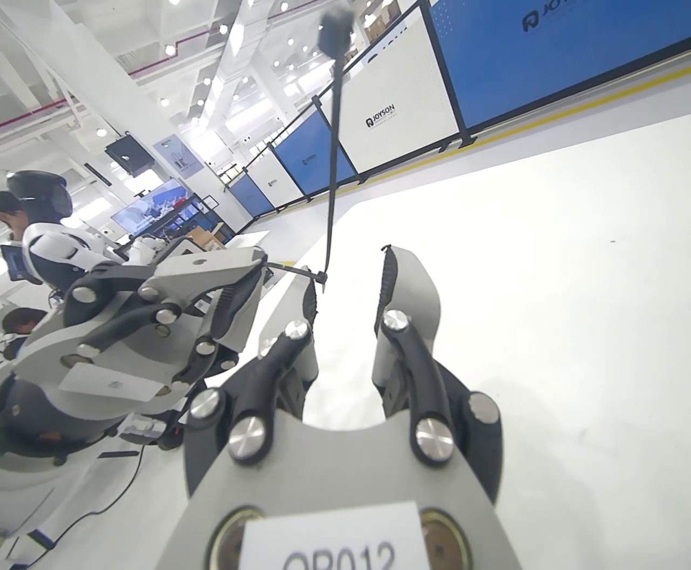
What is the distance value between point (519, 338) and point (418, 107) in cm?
256.8

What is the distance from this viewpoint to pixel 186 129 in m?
5.048

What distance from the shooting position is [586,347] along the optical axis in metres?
0.180

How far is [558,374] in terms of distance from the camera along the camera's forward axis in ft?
0.582

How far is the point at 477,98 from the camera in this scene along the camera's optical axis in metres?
1.907

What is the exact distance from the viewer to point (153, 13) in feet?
12.354

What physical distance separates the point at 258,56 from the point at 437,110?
16.599 feet

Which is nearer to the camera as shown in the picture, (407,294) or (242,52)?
(407,294)

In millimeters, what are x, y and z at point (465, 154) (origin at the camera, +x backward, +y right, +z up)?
(-1972, 944, 958)

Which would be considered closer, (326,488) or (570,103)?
(326,488)

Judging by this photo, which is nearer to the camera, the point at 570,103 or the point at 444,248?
the point at 444,248

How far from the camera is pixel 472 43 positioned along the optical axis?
1703 mm

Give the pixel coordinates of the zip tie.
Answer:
[332,178]

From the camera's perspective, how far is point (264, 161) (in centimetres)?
374.2

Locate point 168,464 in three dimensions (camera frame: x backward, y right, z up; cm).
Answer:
(-138.6, -105.5, -111.8)

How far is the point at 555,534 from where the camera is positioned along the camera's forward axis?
0.418ft

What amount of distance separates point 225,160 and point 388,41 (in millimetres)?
4657

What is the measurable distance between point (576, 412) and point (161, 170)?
4840mm
